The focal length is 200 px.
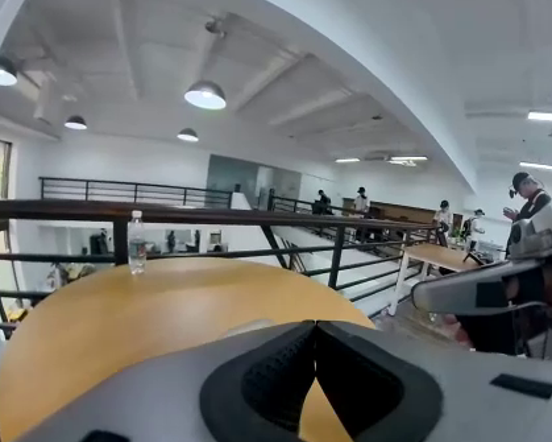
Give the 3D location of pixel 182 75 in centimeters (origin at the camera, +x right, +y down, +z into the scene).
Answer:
(-227.7, -330.4, 394.0)

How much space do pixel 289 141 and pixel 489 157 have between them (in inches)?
255.16

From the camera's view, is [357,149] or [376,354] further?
[357,149]

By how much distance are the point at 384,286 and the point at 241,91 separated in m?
5.310

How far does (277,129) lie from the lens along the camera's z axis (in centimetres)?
648.9

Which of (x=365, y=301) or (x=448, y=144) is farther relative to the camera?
(x=448, y=144)

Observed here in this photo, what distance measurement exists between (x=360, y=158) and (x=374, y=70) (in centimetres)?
519.2

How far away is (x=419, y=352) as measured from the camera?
0.174ft

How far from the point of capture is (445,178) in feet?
14.867

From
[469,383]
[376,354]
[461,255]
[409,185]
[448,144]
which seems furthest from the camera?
[409,185]

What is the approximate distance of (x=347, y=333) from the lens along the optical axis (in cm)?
8.8

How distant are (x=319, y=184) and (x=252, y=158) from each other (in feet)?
8.330

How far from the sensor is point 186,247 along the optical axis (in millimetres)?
6312

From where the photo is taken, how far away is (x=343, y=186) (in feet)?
22.500

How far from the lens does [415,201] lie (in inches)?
201.63

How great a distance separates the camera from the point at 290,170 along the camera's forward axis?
711.8 centimetres

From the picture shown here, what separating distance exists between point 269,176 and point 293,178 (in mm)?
837

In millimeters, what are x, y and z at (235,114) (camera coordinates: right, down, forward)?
(-1393, -3412, 6040)

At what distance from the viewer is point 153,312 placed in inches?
19.56

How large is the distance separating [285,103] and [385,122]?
264.5 centimetres

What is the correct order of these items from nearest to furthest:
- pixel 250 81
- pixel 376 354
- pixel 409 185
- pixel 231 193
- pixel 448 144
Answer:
pixel 376 354 < pixel 448 144 < pixel 250 81 < pixel 409 185 < pixel 231 193

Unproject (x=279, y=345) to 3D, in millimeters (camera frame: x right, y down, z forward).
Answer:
(0, 56, 82)

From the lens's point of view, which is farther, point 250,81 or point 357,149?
point 357,149
